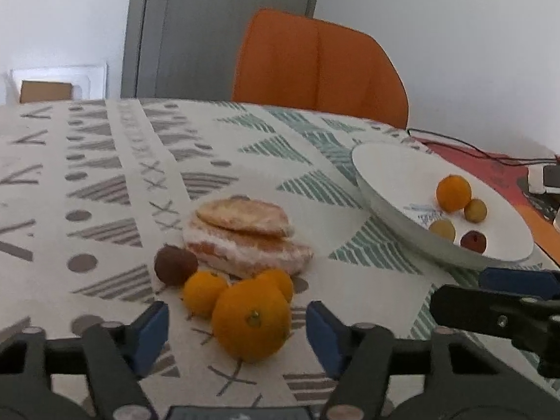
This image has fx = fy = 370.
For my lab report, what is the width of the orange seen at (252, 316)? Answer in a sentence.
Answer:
To grasp the orange seen at (252, 316), the gripper must open about 3.7 cm.
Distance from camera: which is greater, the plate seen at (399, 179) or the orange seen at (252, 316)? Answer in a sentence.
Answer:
Ranking the plate seen at (399, 179) and the orange seen at (252, 316) by depth, the farther comes out as the plate.
